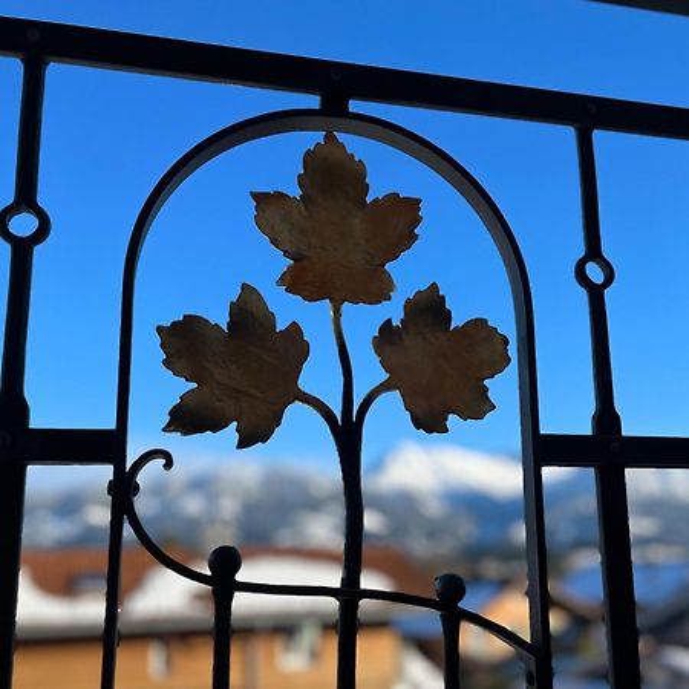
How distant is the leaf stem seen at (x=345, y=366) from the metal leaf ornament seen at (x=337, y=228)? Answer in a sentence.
Going straight from the metal leaf ornament seen at (x=337, y=228) to the leaf stem seen at (x=345, y=366) covers 91 mm.
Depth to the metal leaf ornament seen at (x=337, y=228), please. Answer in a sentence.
Along the camera's viewing axis, the metal leaf ornament seen at (x=337, y=228) is 867 mm out.
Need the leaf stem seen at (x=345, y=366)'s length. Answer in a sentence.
In the real world, the longest dimension of the leaf stem seen at (x=345, y=366) is about 78 mm.
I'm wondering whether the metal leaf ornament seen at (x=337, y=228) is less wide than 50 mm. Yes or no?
No
